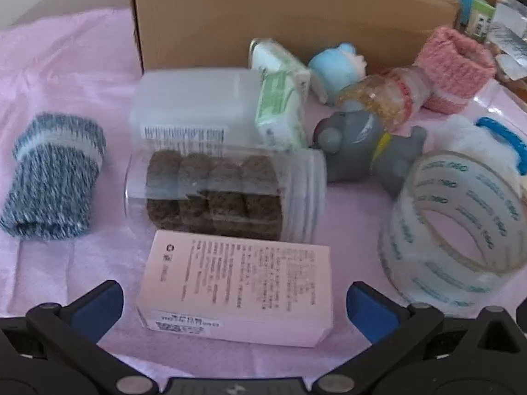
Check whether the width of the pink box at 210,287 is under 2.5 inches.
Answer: Yes
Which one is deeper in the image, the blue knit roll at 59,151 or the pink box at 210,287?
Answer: blue knit roll
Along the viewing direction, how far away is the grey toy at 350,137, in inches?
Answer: 7.4
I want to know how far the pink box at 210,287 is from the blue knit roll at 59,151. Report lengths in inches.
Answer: 4.5
